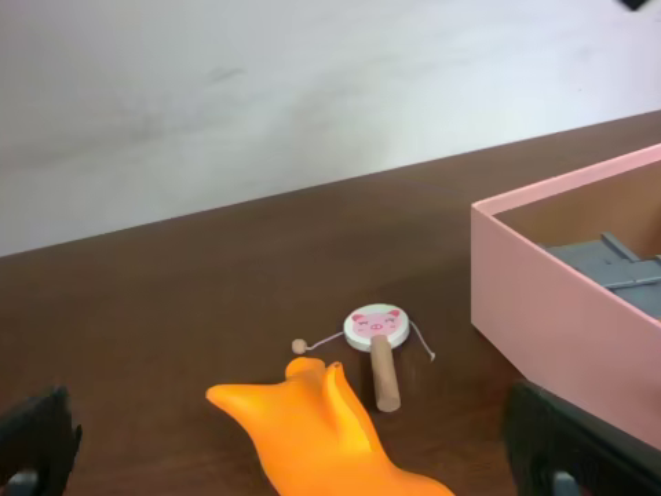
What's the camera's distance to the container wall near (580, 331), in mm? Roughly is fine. 240
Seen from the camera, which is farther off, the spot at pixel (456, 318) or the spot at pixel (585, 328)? spot at pixel (456, 318)
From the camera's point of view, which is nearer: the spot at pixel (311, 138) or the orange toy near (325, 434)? orange toy near (325, 434)
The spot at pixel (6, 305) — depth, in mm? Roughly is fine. 499
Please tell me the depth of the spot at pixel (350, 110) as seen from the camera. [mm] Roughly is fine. 587
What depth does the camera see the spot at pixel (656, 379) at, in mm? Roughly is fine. 210
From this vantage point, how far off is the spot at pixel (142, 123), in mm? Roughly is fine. 561
